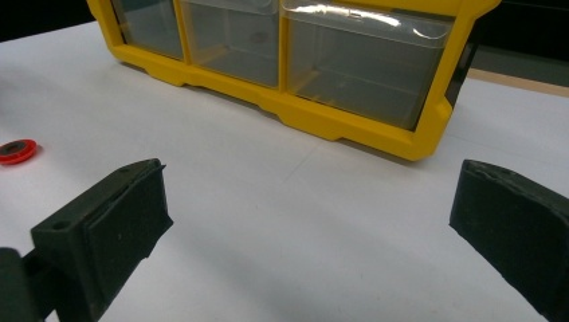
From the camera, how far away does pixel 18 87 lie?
0.320 meters

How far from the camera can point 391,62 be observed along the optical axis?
0.201 metres

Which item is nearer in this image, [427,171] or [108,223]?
[108,223]

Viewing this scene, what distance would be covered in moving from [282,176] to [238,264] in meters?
0.077

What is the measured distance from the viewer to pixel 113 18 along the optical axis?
342 mm

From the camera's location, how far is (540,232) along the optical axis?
0.213 feet

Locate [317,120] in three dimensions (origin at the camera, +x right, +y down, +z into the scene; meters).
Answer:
(0.028, -0.034, 0.248)

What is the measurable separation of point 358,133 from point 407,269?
0.357ft

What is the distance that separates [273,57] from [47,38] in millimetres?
411

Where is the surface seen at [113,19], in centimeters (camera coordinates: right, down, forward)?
(-20.2, -16.7, 34.3)

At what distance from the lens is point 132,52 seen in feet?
1.134

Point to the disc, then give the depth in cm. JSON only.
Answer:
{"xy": [16, 152], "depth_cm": 22.3}

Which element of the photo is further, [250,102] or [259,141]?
[250,102]

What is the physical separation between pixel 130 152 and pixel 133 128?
0.123 ft

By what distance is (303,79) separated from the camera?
9.79 inches

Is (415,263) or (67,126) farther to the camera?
(67,126)

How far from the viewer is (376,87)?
21.9cm

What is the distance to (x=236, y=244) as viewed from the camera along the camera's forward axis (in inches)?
6.83
